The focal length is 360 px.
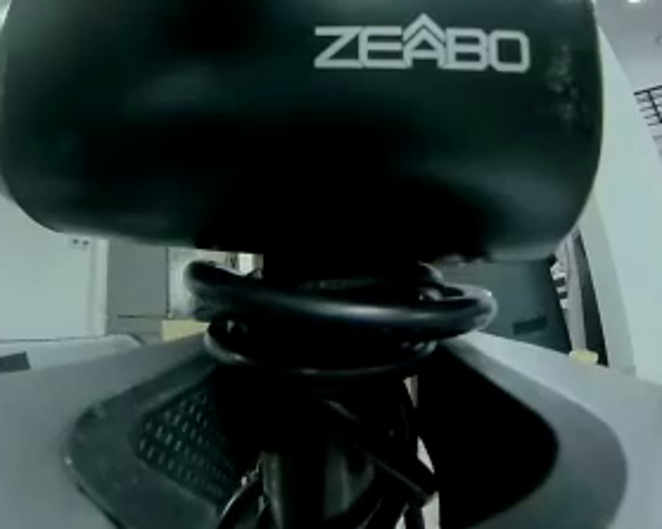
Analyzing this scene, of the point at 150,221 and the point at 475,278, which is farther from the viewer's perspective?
the point at 475,278

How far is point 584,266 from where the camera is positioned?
1306 mm

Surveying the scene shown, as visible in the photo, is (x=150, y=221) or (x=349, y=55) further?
(x=150, y=221)

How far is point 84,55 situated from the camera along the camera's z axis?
6.3 cm

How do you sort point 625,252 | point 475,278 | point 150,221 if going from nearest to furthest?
point 150,221 → point 625,252 → point 475,278

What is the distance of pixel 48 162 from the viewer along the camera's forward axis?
0.08m

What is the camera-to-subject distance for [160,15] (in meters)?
0.06

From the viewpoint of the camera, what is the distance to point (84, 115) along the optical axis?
6.9 centimetres

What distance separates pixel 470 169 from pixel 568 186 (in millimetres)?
24

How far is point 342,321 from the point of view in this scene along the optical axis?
79 mm

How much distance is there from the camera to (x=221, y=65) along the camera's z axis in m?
0.06

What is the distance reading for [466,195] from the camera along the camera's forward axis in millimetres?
73

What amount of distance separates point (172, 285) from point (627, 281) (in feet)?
5.45

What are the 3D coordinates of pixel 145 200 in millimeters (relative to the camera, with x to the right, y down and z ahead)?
(-44, -13, 81)

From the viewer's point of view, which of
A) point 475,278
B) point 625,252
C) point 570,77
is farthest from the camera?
point 475,278

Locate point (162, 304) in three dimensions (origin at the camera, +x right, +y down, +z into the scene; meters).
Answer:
(-0.747, 0.207, 1.597)

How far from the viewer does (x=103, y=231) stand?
92mm

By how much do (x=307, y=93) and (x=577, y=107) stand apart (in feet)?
0.18

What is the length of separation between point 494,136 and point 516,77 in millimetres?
13

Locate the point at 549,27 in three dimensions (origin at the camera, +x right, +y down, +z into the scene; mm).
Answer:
(45, -45, 54)

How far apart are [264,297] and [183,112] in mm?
43

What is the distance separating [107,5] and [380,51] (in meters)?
0.06

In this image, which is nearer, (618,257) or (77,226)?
(77,226)
